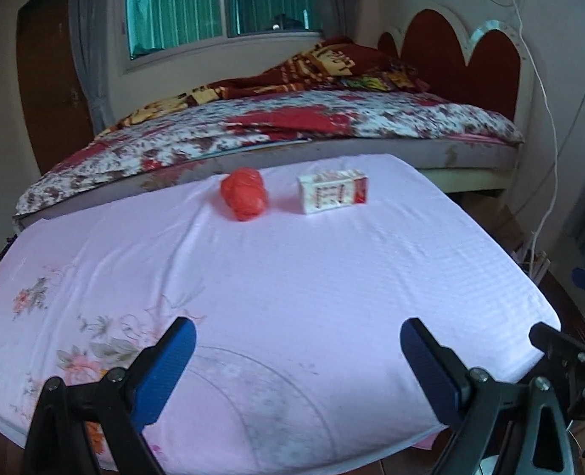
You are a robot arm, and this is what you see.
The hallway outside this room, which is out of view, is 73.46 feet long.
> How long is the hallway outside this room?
The hallway is 73.46 feet long.
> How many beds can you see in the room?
One bed.
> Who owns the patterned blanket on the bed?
I can't tell who owns the blanket from the photo.
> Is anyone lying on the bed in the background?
No, nobody is lying on the bed.
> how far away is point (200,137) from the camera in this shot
58.0 cm
